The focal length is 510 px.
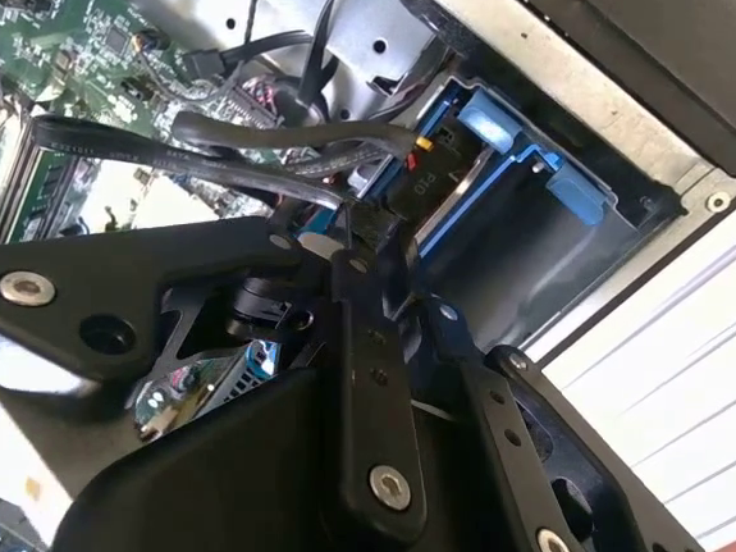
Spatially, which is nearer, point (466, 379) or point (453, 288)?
point (466, 379)

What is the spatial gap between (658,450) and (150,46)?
1.342 ft

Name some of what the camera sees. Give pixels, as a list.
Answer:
- small black wire connector (414, 185)
- black rubbery cables (246, 136)

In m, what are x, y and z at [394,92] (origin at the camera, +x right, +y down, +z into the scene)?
(0.010, -0.071, 0.196)

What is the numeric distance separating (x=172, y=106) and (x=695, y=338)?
1.134 ft

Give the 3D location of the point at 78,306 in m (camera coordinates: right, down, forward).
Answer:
(-0.040, 0.004, 0.068)

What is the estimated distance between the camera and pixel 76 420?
6.5cm

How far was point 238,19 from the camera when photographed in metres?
0.279

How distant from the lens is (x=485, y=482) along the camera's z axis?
0.246 feet

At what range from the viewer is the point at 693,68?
0.111 meters

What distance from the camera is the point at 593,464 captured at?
9.5 centimetres

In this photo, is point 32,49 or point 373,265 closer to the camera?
point 373,265

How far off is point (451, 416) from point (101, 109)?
30.5cm

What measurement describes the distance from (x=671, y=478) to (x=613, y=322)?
132 mm

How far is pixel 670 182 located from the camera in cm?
12.4

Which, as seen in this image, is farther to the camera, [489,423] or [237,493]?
[489,423]

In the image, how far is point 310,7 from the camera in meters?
0.186

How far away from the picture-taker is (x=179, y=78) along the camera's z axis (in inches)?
11.28
